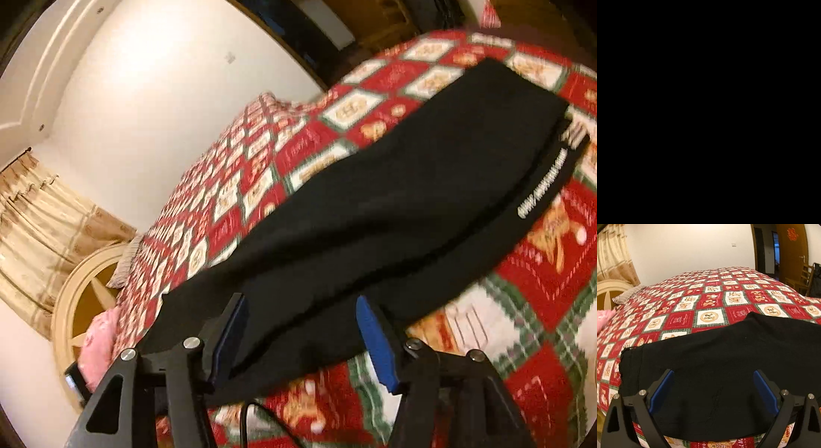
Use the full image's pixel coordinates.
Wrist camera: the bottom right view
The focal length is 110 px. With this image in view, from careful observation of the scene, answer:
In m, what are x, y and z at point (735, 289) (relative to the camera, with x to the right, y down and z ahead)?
(0.108, -0.196, 0.408)

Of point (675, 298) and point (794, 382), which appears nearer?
point (794, 382)

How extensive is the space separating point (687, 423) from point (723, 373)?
87 millimetres

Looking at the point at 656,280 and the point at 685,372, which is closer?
the point at 685,372

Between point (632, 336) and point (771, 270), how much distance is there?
4096 millimetres

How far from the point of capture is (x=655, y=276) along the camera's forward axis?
1.673m

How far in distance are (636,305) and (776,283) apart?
2.899ft

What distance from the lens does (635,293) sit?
105.5cm

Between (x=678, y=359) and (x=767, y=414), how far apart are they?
6.11 inches

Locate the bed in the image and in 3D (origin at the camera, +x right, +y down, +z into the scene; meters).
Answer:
(716,301), at (0.024, -0.117, 0.345)

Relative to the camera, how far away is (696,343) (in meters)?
0.186

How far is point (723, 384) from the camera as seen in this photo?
0.430 feet

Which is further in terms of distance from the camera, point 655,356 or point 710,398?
point 655,356

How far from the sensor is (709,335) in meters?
0.200

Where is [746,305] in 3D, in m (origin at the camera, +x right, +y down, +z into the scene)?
(0.113, -0.093, 0.293)

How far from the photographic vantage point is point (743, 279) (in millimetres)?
528

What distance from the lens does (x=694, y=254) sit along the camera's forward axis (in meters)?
1.533

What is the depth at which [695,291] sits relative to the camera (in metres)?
0.457
